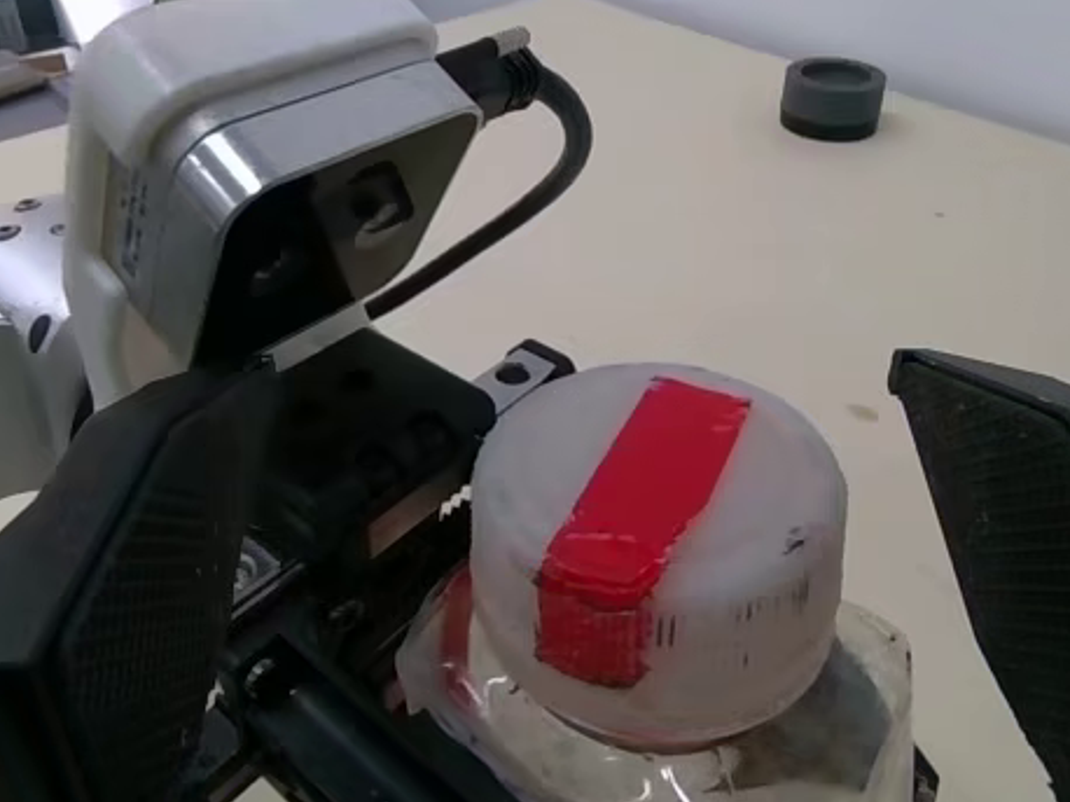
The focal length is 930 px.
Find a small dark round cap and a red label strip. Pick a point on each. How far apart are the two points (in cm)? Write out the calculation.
Small dark round cap: pixel (835, 97), depth ≈ 58.3 cm
Red label strip: pixel (652, 485), depth ≈ 9.2 cm
Difference in the image plane ≈ 24.5 cm
Depth difference = 58.3 − 9.2 = 49.1 cm
Total distance = √(difference in the image plane² + depth difference²) = √(24.5² + 49.1²) = 54.9 cm
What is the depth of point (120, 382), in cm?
13.1
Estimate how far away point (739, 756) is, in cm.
9.3
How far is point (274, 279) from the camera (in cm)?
11.7
